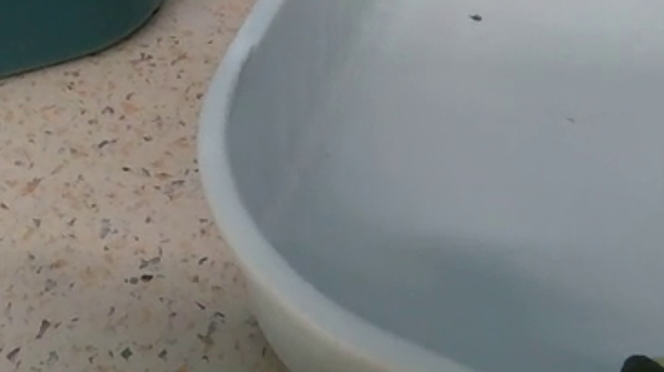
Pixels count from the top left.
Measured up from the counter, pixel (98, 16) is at 2.1 centimetres.
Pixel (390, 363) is 5.9 centimetres above the counter.
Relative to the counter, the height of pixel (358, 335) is 6.0 centimetres.
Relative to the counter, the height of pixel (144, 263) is 0.0 centimetres.
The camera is 16.4 centimetres above the counter.
